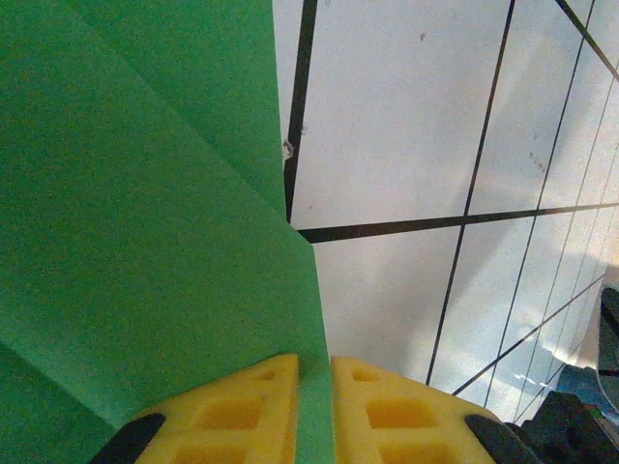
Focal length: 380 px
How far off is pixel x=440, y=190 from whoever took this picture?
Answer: 140 mm
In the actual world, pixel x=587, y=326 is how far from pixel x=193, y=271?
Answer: 641 mm
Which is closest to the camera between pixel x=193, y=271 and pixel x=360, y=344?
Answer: pixel x=193, y=271
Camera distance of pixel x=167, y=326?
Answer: 69 mm
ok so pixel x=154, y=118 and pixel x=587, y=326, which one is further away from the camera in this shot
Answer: pixel x=587, y=326
